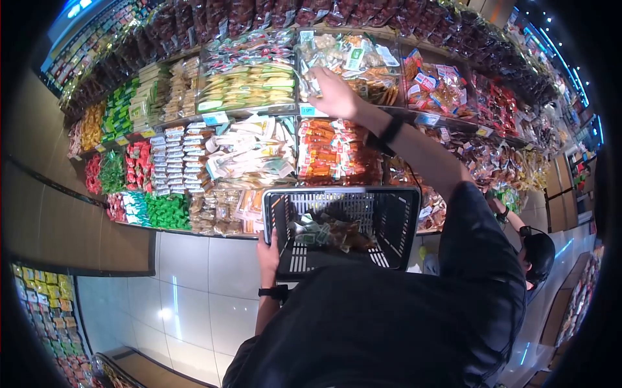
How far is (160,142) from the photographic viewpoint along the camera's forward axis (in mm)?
610

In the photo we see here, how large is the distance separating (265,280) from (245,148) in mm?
421

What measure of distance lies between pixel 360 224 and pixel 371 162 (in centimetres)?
31.3

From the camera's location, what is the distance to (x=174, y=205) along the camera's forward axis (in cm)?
82.6

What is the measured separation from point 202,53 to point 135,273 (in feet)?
6.482

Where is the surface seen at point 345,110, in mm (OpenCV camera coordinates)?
(74, -152, 332)

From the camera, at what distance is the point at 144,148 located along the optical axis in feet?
2.253

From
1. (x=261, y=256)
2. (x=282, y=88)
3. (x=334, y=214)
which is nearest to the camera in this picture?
(x=282, y=88)

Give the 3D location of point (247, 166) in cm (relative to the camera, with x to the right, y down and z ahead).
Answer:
(-18.6, -9.0, 62.9)

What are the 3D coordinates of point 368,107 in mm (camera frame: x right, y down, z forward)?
(116, -157, 325)

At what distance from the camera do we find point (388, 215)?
760mm

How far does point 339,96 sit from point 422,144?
175 mm

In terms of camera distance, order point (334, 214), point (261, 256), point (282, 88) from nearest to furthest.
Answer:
point (282, 88)
point (261, 256)
point (334, 214)

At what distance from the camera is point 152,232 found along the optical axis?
1.424 m

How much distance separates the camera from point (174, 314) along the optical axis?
3.454 metres

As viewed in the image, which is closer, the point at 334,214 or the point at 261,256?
the point at 261,256

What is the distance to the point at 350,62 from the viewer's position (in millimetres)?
431

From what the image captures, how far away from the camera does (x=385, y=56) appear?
421 mm

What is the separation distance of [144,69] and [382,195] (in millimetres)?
1113

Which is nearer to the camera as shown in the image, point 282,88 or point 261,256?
point 282,88

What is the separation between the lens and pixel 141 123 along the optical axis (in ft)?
1.542

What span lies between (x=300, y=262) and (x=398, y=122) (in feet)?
2.141
